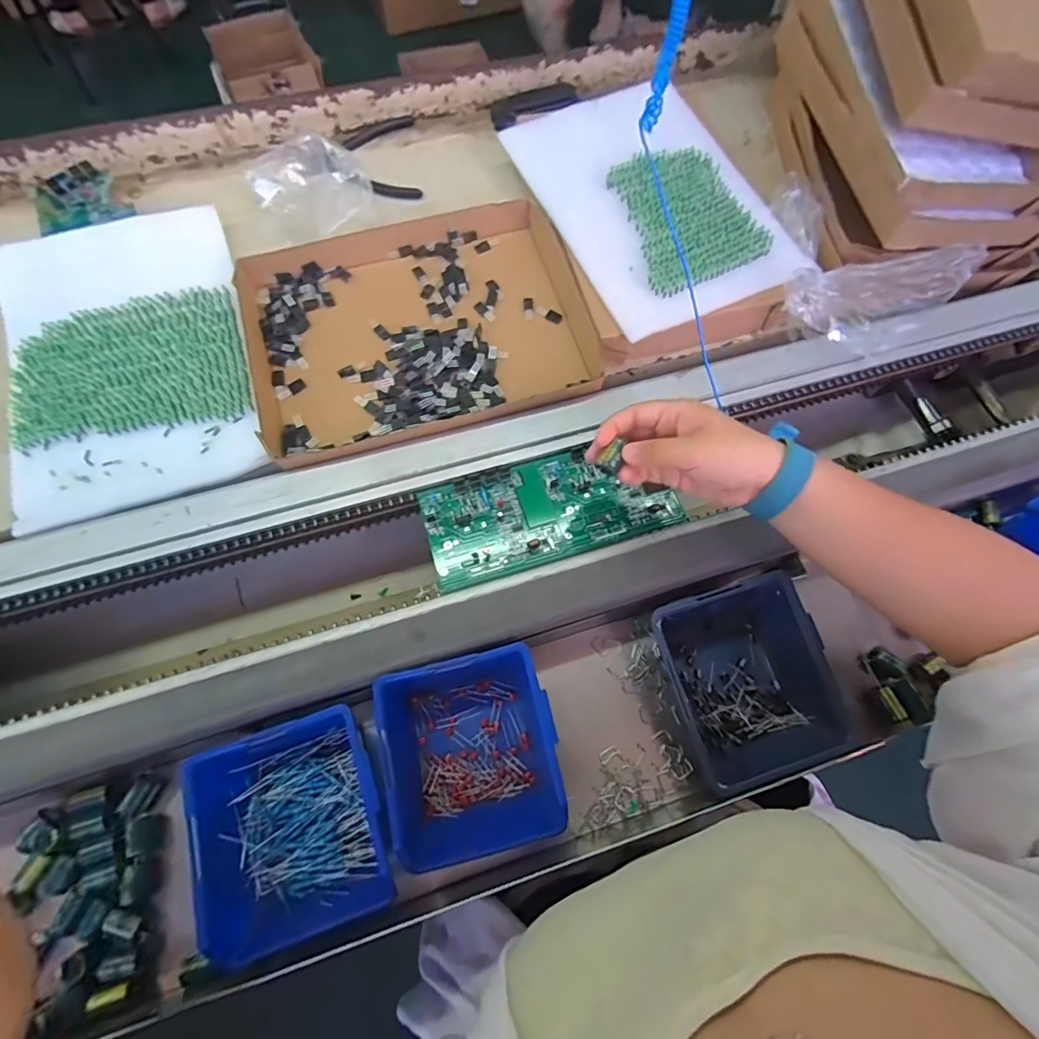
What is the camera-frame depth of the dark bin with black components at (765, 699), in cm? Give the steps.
Opposite edges: (717, 590), (780, 779)
Actual span parallel to the image plane ≈ 15.8 cm
Apparent span = sqrt((780 - 717)^2 + (779 - 590)^2) = 199 px
Focal length ≈ 500 px
Distance from the camera = focal length * actual span / apparent span = 500 * 15.8 / 199 = 39.7 cm
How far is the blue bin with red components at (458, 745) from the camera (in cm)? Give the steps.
Opposite edges: (442, 661), (491, 856)
Actual span parallel to the image plane ≈ 15.1 cm
Apparent span = sqrt((491 - 442)^2 + (856 - 661)^2) = 201 px
Distance from the camera = focal length * actual span / apparent span = 500 * 15.1 / 201 = 37.6 cm
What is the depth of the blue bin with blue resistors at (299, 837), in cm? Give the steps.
Opposite edges: (191, 882), (383, 816)
Actual span parallel to the image plane ≈ 14.3 cm
Apparent span = sqrt((383 - 191)^2 + (882 - 816)^2) = 203 px
Distance from the camera = focal length * actual span / apparent span = 500 * 14.3 / 203 = 35.2 cm
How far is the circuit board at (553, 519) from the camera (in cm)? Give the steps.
Opposite edges: (435, 571), (679, 497)
Actual span parallel to the image plane ≈ 22.3 cm
Apparent span = sqrt((679 - 435)^2 + (571 - 497)^2) = 255 px
Distance from the camera = focal length * actual span / apparent span = 500 * 22.3 / 255 = 43.7 cm
